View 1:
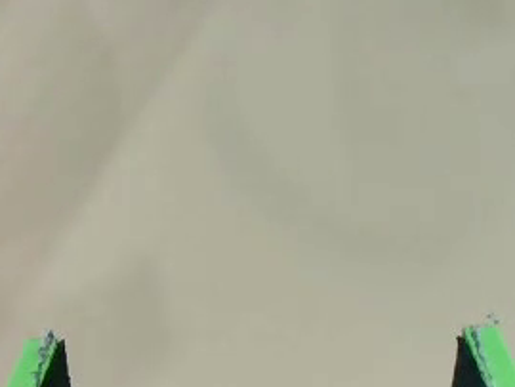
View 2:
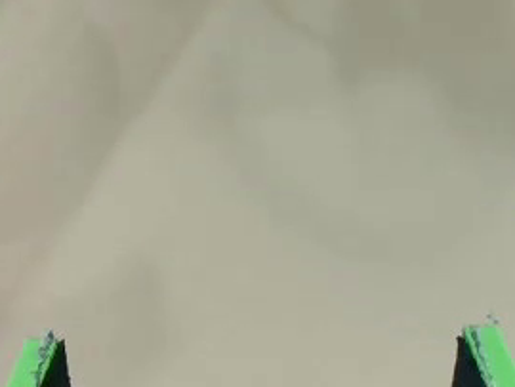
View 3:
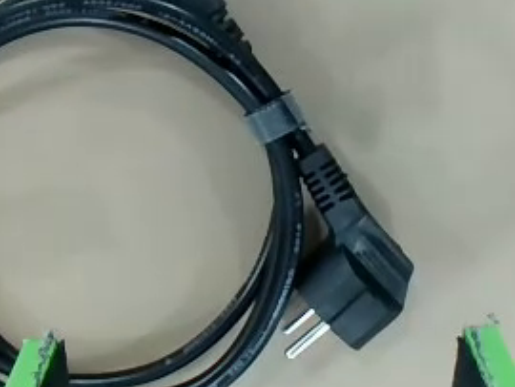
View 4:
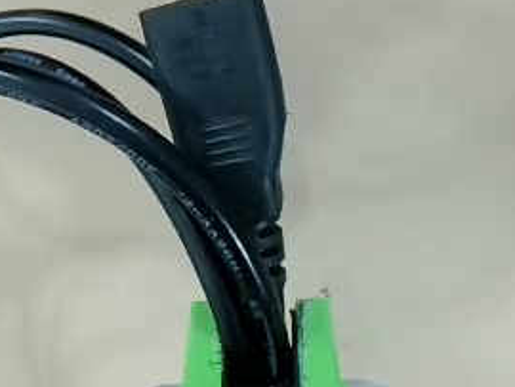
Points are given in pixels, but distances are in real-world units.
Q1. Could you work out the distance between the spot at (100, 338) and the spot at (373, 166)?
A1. approximately 14.7cm

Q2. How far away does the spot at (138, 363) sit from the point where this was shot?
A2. approximately 31.5cm

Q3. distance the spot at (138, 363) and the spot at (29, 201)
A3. approximately 9.0cm

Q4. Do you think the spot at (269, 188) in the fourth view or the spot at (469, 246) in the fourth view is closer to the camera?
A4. the spot at (269, 188) in the fourth view

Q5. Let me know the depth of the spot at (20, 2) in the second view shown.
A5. approximately 36.5cm

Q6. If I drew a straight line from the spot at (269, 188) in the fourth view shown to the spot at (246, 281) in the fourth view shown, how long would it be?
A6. approximately 1.9cm

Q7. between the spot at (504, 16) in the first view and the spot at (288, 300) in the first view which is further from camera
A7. the spot at (504, 16) in the first view

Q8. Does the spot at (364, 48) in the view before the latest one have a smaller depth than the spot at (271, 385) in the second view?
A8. yes

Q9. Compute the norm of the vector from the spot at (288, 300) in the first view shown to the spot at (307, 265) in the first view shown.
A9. approximately 2.0cm

